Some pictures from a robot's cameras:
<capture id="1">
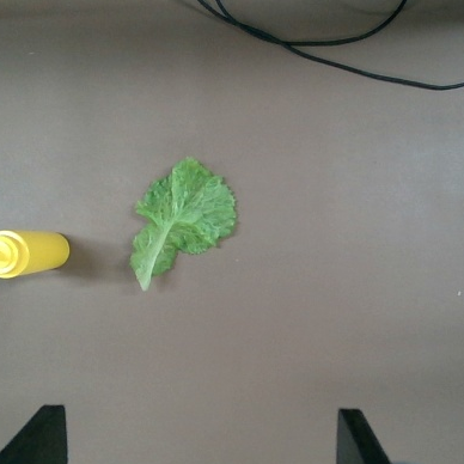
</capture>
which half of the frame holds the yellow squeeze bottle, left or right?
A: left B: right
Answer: A
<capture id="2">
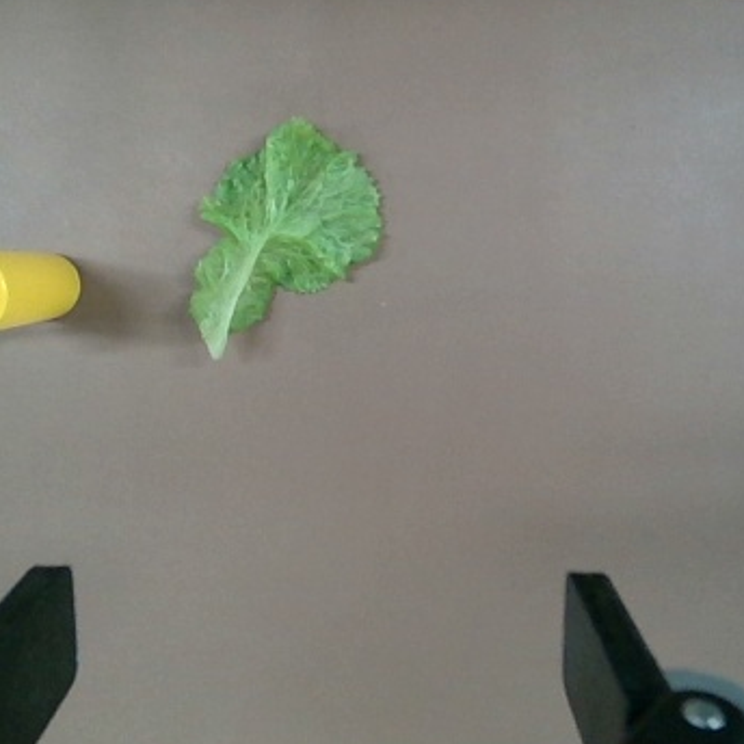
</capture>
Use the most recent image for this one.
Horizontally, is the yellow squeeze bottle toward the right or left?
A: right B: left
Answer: B
